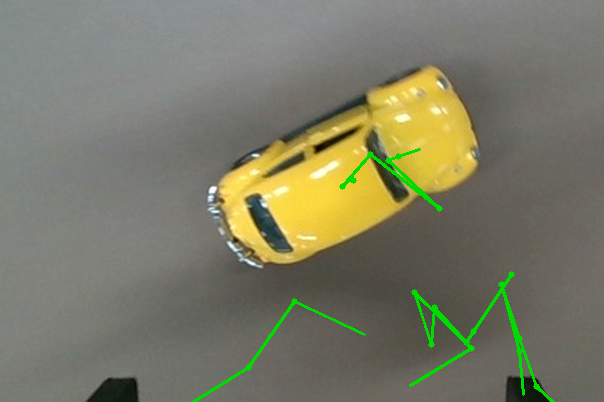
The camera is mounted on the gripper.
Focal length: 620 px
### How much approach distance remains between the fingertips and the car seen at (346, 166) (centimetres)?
Approx. 7.0 cm

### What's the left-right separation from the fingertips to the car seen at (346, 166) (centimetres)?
0.4 cm to the right

